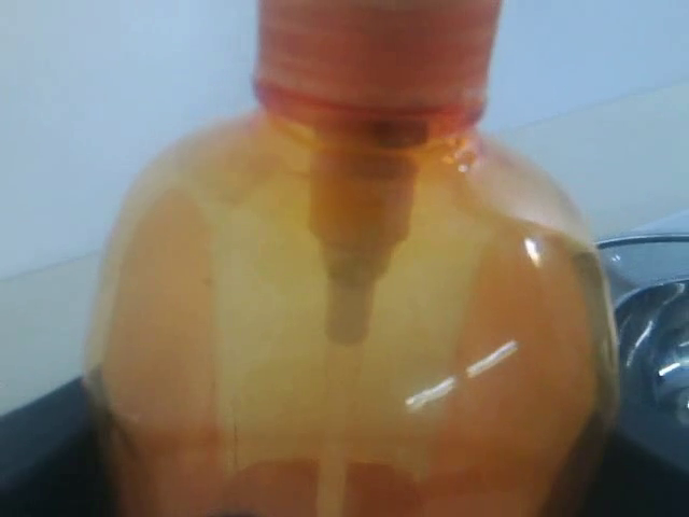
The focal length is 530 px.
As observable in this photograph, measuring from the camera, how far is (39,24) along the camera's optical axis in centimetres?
41.1

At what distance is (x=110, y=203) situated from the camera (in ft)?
1.585

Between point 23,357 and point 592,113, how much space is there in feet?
2.149

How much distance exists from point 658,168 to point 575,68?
0.636 feet

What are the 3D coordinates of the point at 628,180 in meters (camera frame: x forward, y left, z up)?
(0.498, -0.266, 0.051)

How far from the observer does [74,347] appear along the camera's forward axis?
1.288 feet

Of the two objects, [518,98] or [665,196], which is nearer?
[665,196]

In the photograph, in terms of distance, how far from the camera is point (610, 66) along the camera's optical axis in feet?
2.185

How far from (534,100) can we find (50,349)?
565mm

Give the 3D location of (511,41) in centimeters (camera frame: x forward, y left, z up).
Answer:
(59.1, -18.8, 21.4)

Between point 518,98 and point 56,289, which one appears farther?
point 518,98

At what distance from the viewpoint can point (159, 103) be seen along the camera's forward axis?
46.6 centimetres

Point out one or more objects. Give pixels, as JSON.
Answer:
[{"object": "bottle", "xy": [345, 357]}]

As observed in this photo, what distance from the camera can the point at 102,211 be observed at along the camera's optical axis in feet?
1.588

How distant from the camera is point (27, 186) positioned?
451mm

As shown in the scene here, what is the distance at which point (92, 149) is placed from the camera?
0.459m

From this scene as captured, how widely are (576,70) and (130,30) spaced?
0.502m

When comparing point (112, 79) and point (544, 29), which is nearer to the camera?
point (112, 79)
